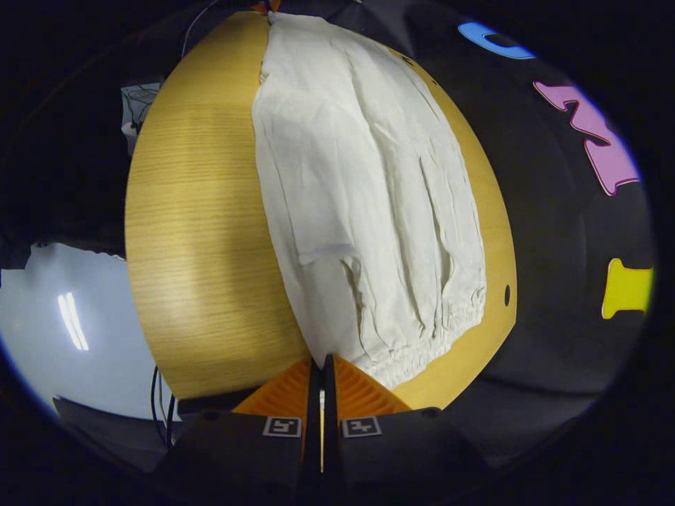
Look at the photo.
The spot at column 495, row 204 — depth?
44.5 cm
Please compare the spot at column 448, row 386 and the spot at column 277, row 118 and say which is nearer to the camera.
The spot at column 277, row 118
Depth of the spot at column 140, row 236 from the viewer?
9.3 cm
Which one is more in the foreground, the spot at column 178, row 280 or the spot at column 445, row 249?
The spot at column 178, row 280
